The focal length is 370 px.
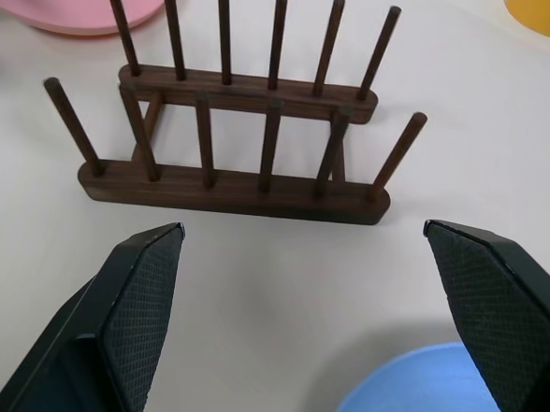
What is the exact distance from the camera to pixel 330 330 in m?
0.216

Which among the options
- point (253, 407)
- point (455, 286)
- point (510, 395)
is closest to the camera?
point (510, 395)

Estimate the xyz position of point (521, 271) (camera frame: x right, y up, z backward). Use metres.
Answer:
(0.047, -0.013, -0.072)

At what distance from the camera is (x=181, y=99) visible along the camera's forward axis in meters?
0.285

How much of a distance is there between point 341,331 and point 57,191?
20.1 cm

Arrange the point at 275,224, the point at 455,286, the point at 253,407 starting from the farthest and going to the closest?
the point at 275,224
the point at 253,407
the point at 455,286

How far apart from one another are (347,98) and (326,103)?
0.060ft

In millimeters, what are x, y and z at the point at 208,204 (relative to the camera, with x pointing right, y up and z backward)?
(-44, 1, -241)

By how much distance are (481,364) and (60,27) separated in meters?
0.363

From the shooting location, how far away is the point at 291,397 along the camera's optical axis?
198 mm

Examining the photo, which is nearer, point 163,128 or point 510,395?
point 510,395

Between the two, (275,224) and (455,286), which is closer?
(455,286)

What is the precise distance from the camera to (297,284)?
9.00 inches

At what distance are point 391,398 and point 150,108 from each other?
9.68 inches

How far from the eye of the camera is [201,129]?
196 millimetres

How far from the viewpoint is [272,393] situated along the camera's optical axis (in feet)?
0.649

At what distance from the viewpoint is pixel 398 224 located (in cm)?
25.7

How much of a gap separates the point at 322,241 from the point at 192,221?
86mm

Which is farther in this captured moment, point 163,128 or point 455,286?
point 163,128

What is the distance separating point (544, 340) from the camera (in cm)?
6.3

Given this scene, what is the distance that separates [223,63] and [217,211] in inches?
4.36

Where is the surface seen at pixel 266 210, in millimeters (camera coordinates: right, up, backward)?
(-6, -3, -243)

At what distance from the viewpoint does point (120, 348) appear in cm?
6.4
